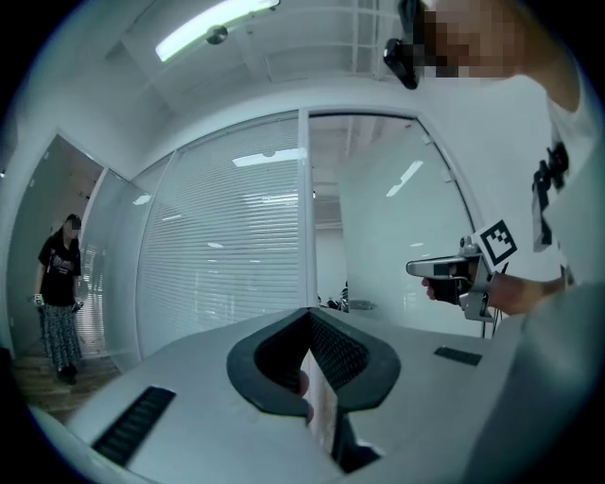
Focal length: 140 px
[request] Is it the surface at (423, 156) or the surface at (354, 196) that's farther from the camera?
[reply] Depth comparison of the surface at (423, 156) and the surface at (354, 196): the farther is the surface at (354, 196).
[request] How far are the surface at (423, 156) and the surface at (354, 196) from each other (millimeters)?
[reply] A string stretched from the surface at (423, 156) to the surface at (354, 196) would measure 614mm.
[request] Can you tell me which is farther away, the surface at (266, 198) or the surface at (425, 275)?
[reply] Between the surface at (266, 198) and the surface at (425, 275), the object deeper in the scene is the surface at (266, 198).
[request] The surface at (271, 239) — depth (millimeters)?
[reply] The surface at (271, 239) is at a depth of 603mm.
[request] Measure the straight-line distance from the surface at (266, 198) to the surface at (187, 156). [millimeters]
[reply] A string stretched from the surface at (266, 198) to the surface at (187, 156) would measure 954mm.
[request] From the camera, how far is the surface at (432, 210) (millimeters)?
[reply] The surface at (432, 210) sits 572mm from the camera.
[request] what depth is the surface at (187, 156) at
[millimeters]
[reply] Measured from the camera, the surface at (187, 156) is 889mm away.
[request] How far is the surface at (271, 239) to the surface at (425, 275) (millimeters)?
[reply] Measured in 3D, the distance from the surface at (271, 239) to the surface at (425, 275) is 537mm.
